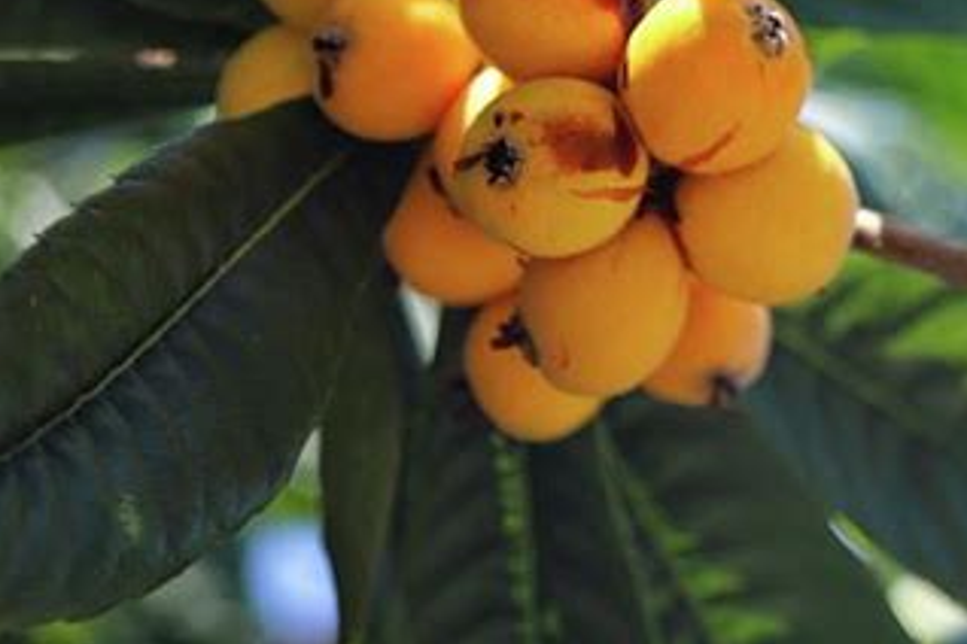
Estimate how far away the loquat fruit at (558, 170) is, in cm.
103.6
